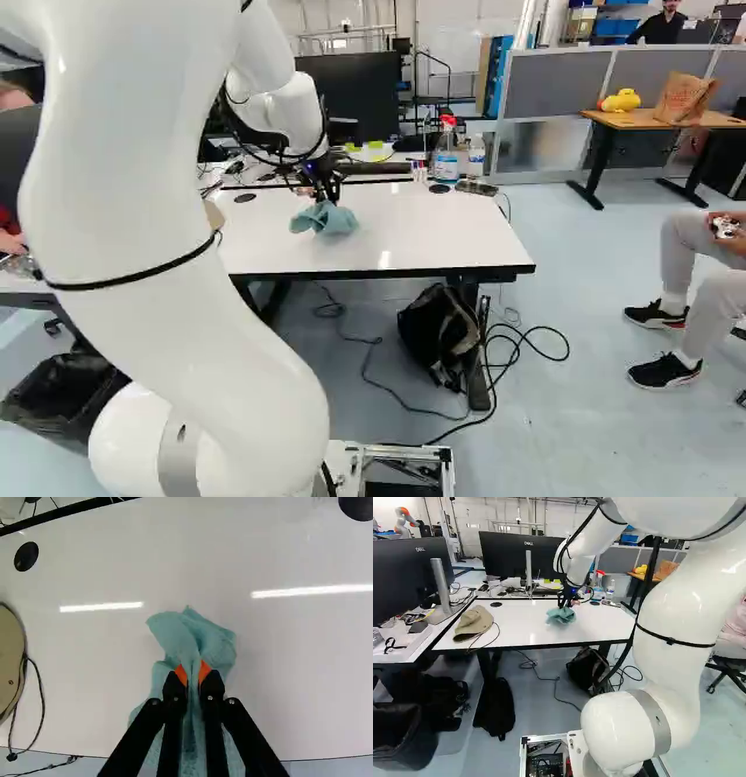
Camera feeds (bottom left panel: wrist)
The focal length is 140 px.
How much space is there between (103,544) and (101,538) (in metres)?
0.020

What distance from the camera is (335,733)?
23.3 cm

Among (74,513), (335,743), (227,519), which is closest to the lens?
(335,743)

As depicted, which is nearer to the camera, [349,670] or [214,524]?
[349,670]

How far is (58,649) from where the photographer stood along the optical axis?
1.053ft

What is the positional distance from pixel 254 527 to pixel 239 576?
118 millimetres

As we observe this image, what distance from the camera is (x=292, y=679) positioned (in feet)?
0.839

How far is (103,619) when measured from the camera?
12.37 inches

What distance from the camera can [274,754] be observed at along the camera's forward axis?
0.280ft

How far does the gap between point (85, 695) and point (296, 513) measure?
1.976 feet

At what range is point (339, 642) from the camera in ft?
0.818

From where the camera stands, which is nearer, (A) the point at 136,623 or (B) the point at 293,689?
(B) the point at 293,689

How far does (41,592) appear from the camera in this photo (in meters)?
0.341

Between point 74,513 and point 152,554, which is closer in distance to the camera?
point 152,554

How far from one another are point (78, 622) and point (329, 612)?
528mm

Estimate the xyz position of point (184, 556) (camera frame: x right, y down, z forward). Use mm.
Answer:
(-17, -190, 306)

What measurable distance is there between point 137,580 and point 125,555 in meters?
0.074

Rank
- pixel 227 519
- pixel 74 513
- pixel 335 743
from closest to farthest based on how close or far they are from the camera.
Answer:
pixel 335 743 → pixel 227 519 → pixel 74 513

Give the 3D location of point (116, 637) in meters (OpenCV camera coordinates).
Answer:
(-0.167, -0.012, 0.306)

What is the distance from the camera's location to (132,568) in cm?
31.8

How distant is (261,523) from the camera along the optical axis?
0.293 meters

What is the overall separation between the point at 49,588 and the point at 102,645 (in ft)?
0.715

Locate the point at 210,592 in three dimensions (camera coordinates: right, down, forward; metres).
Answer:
(0.038, -0.106, 0.291)
